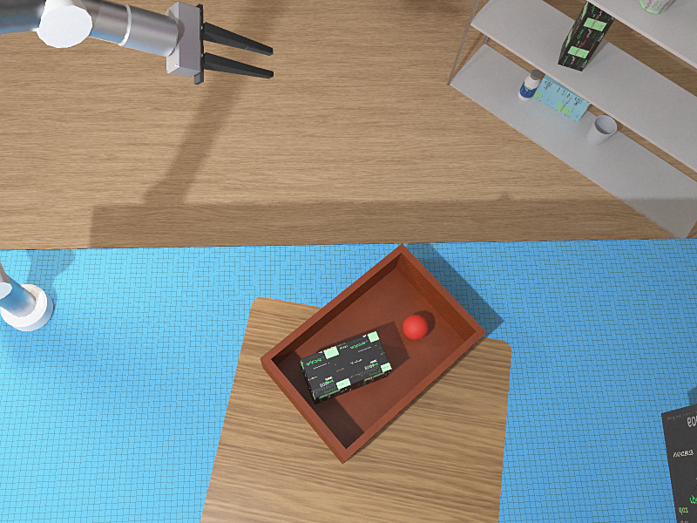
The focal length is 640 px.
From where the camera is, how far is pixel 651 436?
105.3 cm

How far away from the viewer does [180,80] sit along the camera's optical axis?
1.962m

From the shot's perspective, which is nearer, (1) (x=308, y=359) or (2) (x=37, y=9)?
(2) (x=37, y=9)

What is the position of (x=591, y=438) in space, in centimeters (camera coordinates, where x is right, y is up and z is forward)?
(39.7, -29.0, 104.5)

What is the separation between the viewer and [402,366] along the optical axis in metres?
1.065

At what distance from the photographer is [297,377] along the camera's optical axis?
1047mm

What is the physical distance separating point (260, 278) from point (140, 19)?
1.655 feet

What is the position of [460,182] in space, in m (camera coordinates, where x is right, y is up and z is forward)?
(0.332, 0.234, 1.895)

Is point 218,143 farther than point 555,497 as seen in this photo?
Yes

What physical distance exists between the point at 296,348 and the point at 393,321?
0.171 meters

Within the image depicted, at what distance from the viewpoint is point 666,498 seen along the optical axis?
1019mm

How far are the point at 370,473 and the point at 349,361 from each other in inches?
7.14

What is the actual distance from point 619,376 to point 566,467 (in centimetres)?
18.6

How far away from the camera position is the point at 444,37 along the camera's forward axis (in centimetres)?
208.7

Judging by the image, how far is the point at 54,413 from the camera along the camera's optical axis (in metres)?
1.007

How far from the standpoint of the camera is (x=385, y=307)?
1101mm

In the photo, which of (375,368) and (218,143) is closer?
(375,368)
